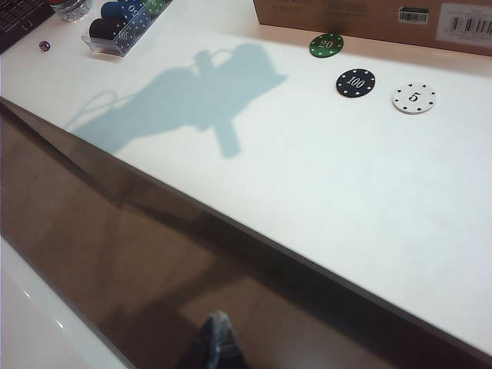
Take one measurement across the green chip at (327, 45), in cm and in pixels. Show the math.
Real size ~ 3.7 cm
Edge pixels: (310, 51), (342, 40)
Size in the image = sqrt((342 - 310)**2 + (51 - 40)**2) = 34 px
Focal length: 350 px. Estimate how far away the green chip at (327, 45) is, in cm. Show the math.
Distance from the camera = focal length * real size / size in the image = 350 * 3.7 / 34 = 38.1 cm
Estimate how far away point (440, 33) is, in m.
0.344
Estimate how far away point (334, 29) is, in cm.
40.7
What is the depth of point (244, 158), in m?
0.353
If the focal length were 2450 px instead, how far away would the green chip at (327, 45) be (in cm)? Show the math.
Distance from the camera = focal length * real size / size in the image = 2450 * 3.7 / 34 = 266.6 cm
